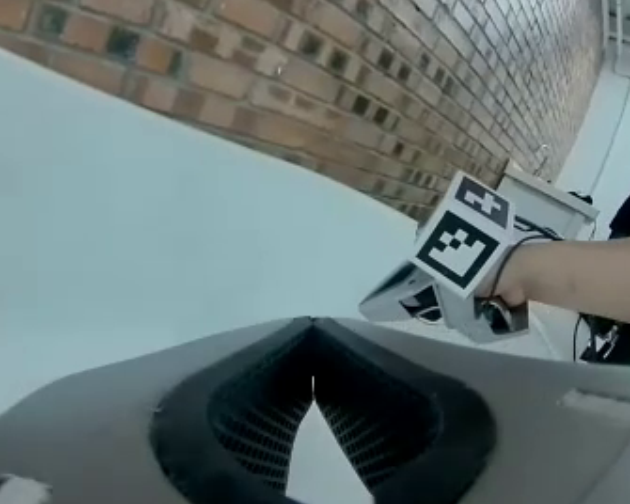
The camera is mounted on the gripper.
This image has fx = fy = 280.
I'm checking: the surface at (301, 181) further than 100 centimetres from the camera? -> No
camera-to-surface at (157, 138) minus camera-to-surface at (429, 249) in centimeters? -> 11.6
How much distance separates the camera from the surface at (138, 0) in centimeters? -> 24.7
How far is the surface at (478, 172) from me, looking through this camera in centimeters? -> 111.3
Depth to the surface at (254, 14), please. (Unit: centimeters) -> 33.7
